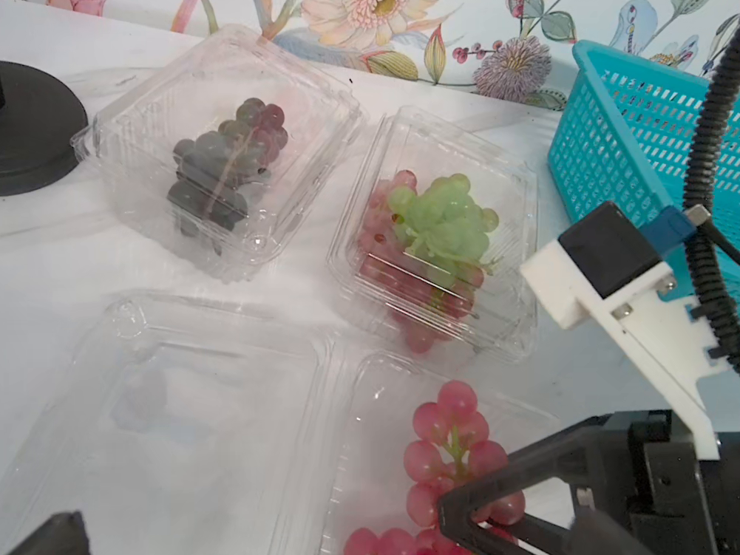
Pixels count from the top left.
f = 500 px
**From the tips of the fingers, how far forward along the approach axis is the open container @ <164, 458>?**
4.7 inches

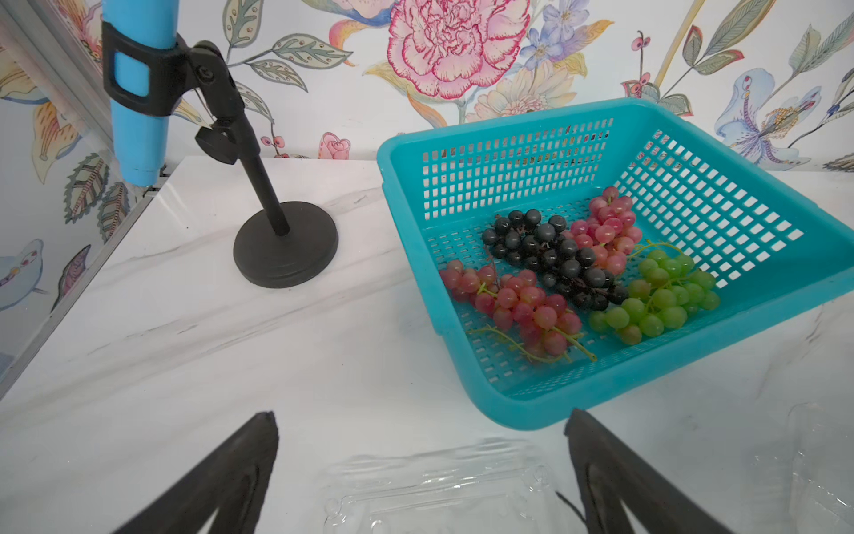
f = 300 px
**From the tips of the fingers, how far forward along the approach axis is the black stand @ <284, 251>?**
8.9 inches

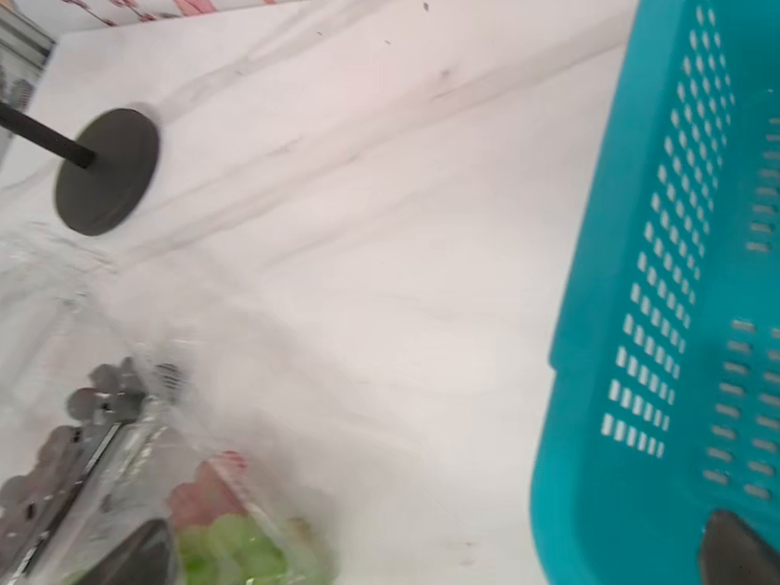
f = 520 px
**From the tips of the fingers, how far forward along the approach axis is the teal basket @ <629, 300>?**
3.5 inches

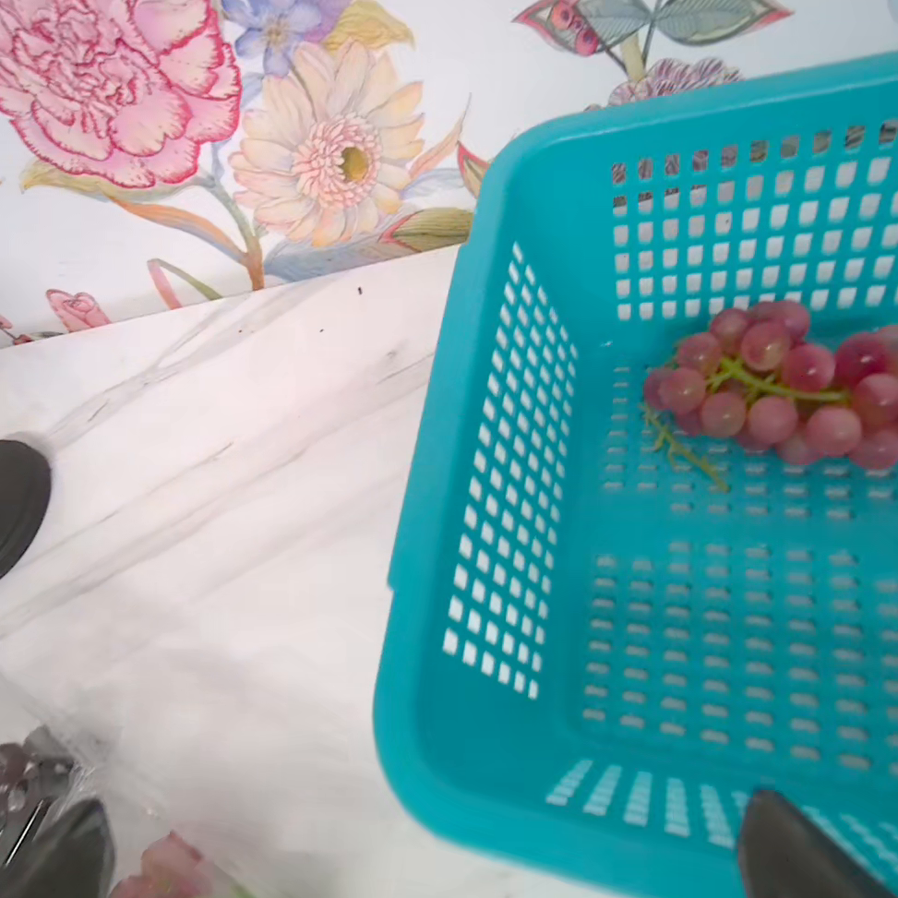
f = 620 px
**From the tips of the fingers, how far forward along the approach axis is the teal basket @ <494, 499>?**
5.8 inches

